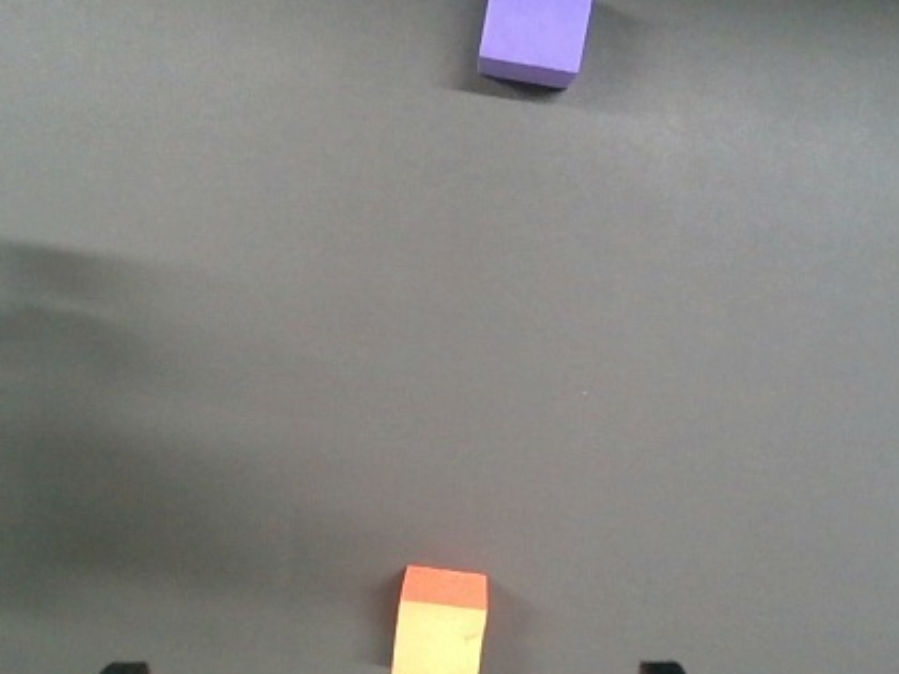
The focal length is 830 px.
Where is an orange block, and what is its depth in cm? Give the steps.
Pixel: (442, 630)
Endpoints: (394, 623), (483, 634)
Size in pixels = sqrt((483 - 394)**2 + (634 - 623)**2) = 90 px
Actual size ~ 6.2 cm
Distance = focal length * actual size / size in pixels = 830 * 6.2 / 90 = 57.2 cm
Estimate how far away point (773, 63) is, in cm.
54.9
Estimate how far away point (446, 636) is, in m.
0.575
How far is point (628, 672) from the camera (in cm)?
63.8
